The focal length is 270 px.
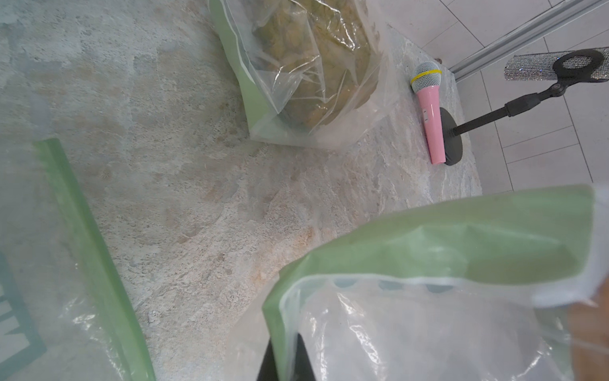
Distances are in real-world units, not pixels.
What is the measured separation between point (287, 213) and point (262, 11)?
0.167 metres

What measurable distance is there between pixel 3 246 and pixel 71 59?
122 millimetres

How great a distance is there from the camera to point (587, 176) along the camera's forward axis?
564 mm

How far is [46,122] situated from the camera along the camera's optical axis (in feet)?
0.530

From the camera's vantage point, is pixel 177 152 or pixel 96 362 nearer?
pixel 96 362

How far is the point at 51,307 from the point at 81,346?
0.088ft

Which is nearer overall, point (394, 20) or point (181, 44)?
point (181, 44)

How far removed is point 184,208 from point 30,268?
0.092 m

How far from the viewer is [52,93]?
16.7cm

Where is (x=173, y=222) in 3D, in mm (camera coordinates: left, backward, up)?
(101, -199, -23)

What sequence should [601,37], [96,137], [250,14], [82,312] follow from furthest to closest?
[601,37] → [250,14] → [96,137] → [82,312]

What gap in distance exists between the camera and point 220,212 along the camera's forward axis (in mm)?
225

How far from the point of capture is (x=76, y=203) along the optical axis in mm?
160

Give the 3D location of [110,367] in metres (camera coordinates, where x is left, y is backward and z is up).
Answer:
(0.116, -0.152, -0.099)

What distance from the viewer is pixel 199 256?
0.677 ft

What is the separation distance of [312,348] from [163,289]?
0.119 metres

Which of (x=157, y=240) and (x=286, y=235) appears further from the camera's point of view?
(x=286, y=235)

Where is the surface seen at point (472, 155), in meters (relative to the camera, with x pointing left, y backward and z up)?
(-0.394, -0.656, 0.077)

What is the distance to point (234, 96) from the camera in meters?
0.260

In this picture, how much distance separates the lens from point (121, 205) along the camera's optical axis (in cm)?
17.9

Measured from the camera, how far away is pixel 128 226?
0.586 feet

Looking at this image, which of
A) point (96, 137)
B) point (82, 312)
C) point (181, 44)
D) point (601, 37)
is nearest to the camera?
point (82, 312)

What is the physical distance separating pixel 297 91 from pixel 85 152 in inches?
5.96
